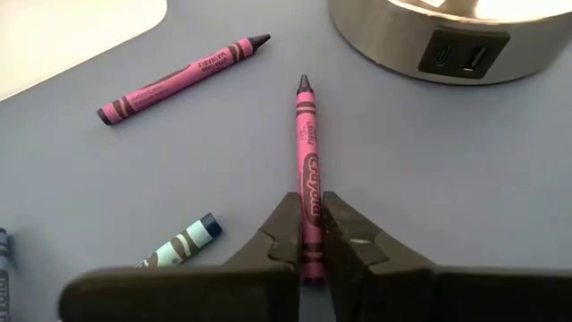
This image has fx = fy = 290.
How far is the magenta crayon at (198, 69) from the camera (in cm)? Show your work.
Actual size ≈ 9.1 cm
Edge pixels: (102, 118), (269, 35)
Size in pixels = √((269 − 102)² + (118 − 35)²) = 186 px
Depth = focal length × actual size ÷ size in pixels = 290 × 9.1 ÷ 186 = 14.2 cm
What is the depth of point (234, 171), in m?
0.120
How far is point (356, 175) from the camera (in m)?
0.117
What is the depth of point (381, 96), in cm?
13.5
